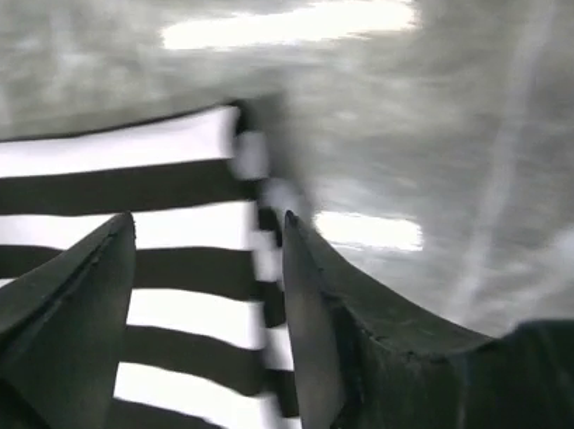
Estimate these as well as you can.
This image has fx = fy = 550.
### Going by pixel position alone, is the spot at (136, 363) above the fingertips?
No.

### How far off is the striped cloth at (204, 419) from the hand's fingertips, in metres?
Distance is 0.13 m.

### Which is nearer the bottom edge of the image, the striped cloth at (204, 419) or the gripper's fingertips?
The striped cloth at (204, 419) is nearer the bottom of the image than the gripper's fingertips.

